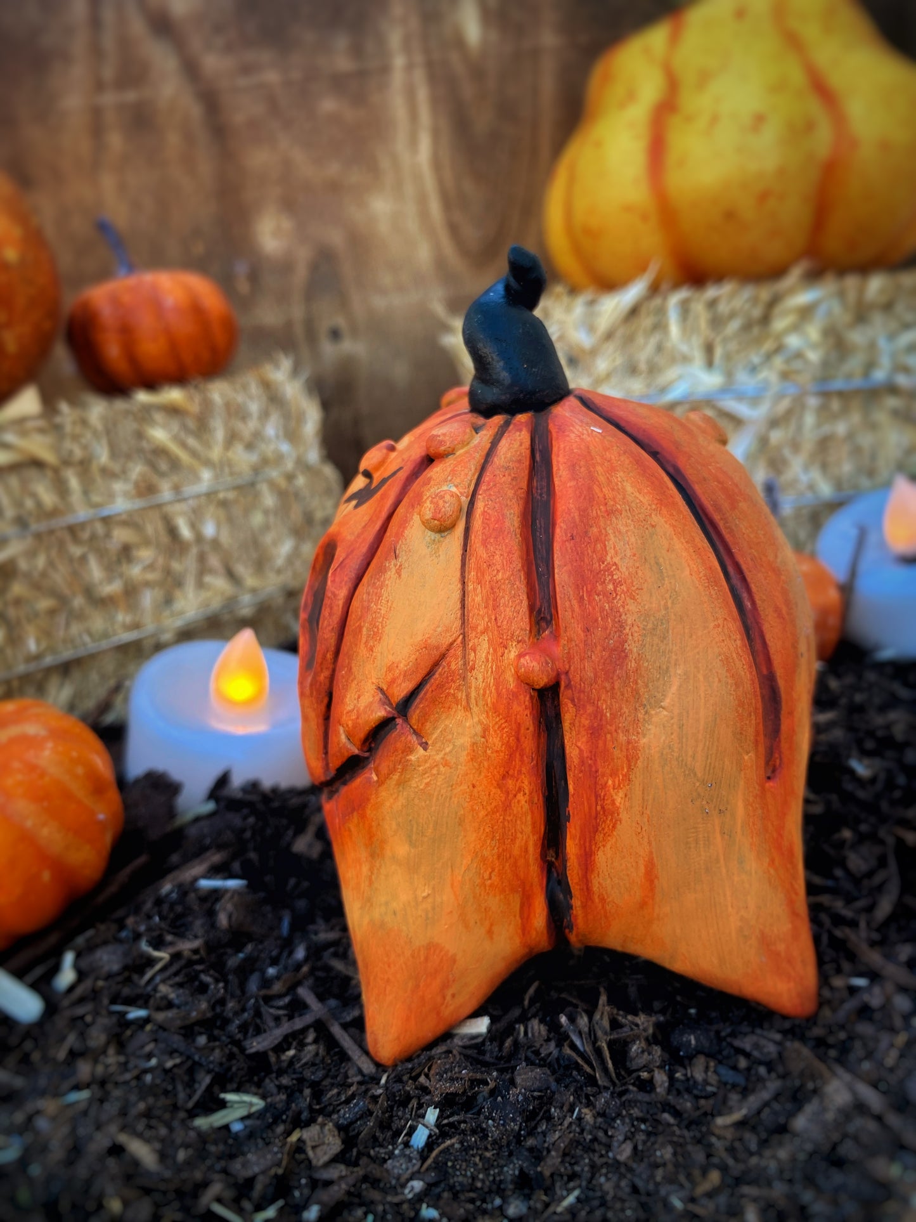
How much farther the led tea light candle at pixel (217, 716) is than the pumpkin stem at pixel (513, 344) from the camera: 7 centimeters.
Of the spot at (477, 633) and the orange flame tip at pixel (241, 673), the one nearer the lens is the spot at (477, 633).
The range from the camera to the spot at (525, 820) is 19 centimeters.
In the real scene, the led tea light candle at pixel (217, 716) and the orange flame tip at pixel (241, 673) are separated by 1 centimeter, point to point.
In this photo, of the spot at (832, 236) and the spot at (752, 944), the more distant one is the spot at (832, 236).
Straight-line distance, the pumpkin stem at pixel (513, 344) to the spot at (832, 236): 20 centimeters.
